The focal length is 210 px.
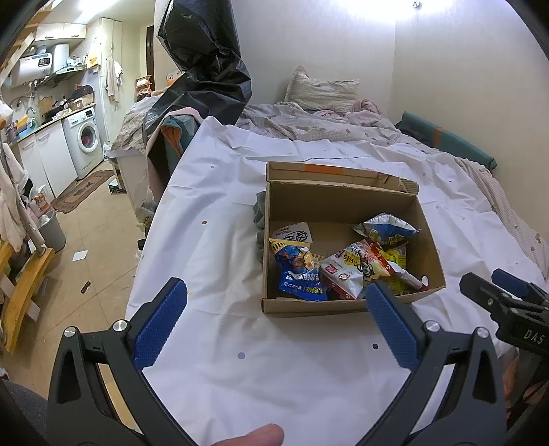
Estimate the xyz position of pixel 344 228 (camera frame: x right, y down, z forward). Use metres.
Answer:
(0.134, 0.017, 0.401)

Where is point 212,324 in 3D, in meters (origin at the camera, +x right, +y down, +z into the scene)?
(-0.092, 0.151, 0.270)

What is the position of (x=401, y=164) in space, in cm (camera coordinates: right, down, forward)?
(50.9, -22.4, 73.2)

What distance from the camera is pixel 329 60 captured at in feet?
4.255

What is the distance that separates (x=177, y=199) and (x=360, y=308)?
1.336 ft

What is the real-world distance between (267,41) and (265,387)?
1.839m

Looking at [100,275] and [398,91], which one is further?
[398,91]

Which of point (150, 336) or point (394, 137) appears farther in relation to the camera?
point (394, 137)

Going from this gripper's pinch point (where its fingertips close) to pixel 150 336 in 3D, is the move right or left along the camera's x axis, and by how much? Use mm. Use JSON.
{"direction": "left", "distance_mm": 50}

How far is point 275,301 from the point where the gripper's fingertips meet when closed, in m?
0.113

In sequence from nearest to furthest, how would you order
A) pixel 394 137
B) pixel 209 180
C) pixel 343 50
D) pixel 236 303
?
pixel 236 303 → pixel 209 180 → pixel 394 137 → pixel 343 50

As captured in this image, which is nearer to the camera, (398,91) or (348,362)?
(348,362)

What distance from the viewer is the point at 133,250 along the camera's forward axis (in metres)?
0.980

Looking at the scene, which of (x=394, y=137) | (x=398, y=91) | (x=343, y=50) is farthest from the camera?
(x=398, y=91)

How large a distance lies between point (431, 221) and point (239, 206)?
511 mm

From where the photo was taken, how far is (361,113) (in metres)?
1.128

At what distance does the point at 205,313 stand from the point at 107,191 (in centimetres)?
188.3

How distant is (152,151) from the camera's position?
496mm

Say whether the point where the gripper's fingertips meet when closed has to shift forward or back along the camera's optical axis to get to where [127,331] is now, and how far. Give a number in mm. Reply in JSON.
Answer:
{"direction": "back", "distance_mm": 73}

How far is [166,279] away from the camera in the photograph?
0.324m

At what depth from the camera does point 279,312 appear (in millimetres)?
277

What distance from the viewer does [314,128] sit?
920mm

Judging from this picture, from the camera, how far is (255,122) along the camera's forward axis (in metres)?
0.997

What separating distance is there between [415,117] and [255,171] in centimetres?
141.6

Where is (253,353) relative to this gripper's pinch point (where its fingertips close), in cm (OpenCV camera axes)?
(-3.0, 14.5, 11.2)

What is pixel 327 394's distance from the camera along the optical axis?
196 mm

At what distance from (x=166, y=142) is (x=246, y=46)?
1.292 m
